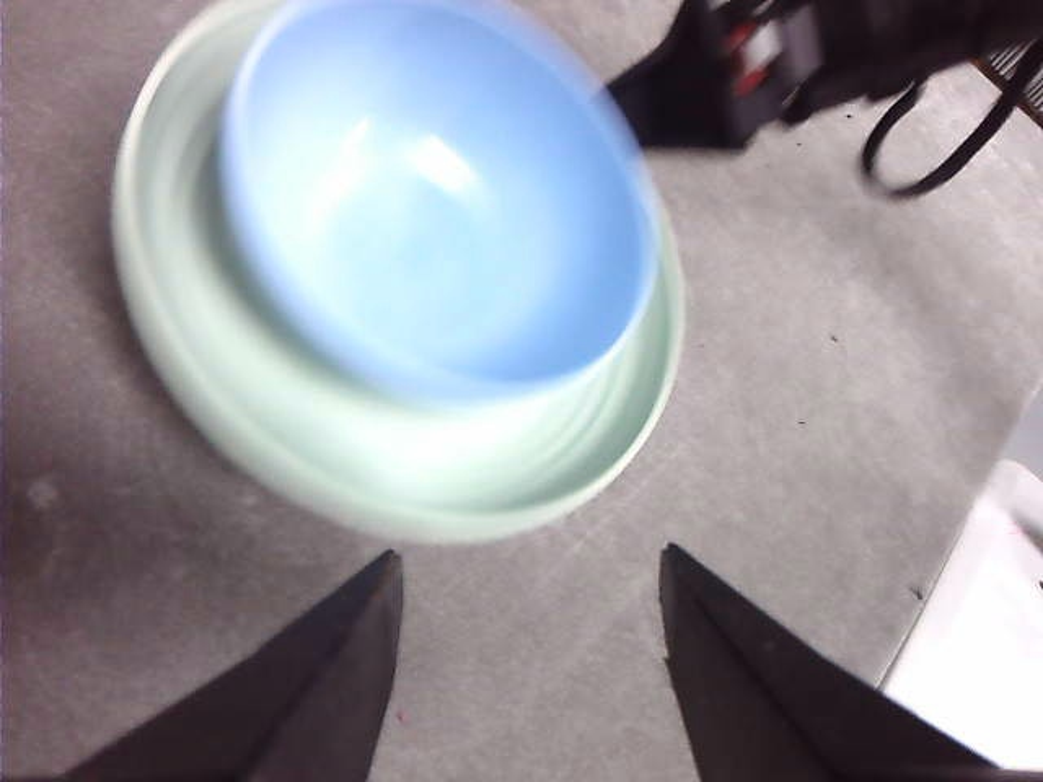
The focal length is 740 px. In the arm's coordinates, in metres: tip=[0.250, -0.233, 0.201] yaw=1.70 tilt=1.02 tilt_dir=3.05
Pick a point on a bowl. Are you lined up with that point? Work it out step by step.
Bowl: at (440, 210)
Spot straight below the gripper: (373, 757)
Error right in the picture ≈ -0.009 m (measured in the arm's xy plane; from this camera angle, the point appears right of the landing spot)
Error up in the picture ≈ 0.183 m
Picture right, in the arm's axes = (cos(yaw), sin(yaw)) = (cos(1.70), sin(1.70)) = (-0.129, 0.992)
Picture up, in the arm's axes = (-sin(yaw), cos(yaw)) = (-0.992, -0.129)
Move = error right × picture right + error up × picture up = -0.009 × (-0.129, 0.992) + 0.183 × (-0.992, -0.129) = (-0.180, -0.033) m
Goal = tip + move = (0.250, -0.233) + (-0.180, -0.033) = (0.070, -0.266) m
Length of the move = √((-0.180)² + (-0.033)²) = 0.183 m
Lined up (within 0.02 m)? 0.183 ≥ 0.02, so no
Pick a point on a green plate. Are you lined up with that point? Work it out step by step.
Green plate: at (538, 465)
Spot straight below the gripper: (373, 757)
Error right in the picture ≈ 0.051 m
Error up in the picture ≈ 0.108 m
Picture right, in the arm's axes = (cos(yaw), sin(yaw)) = (cos(1.70), sin(1.70)) = (-0.129, 0.992)
Picture up, in the arm's axes = (-sin(yaw), cos(yaw)) = (-0.992, -0.129)
Move = error right × picture right + error up × picture up = 0.051 × (-0.129, 0.992) + 0.108 × (-0.992, -0.129) = (-0.114, 0.037) m
Goal = tip + move = (0.250, -0.233) + (-0.114, 0.037) = (0.136, -0.196) m
Length of the move = √((-0.114)² + 0.037²) = 0.120 m
Lined up (within 0.02 m)? 0.120 ≥ 0.02, so no
